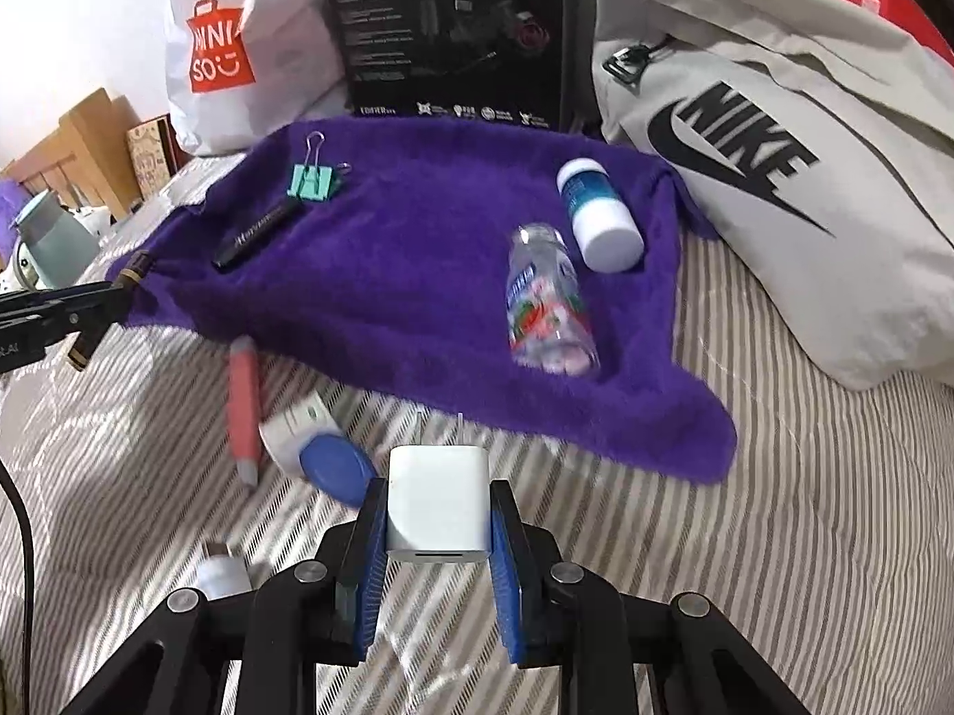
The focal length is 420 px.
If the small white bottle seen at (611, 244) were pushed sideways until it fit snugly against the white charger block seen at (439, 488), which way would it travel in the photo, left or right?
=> Left.
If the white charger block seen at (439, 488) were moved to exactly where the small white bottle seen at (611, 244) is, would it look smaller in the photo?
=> Yes.
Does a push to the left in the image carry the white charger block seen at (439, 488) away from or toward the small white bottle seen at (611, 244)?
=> Away from.
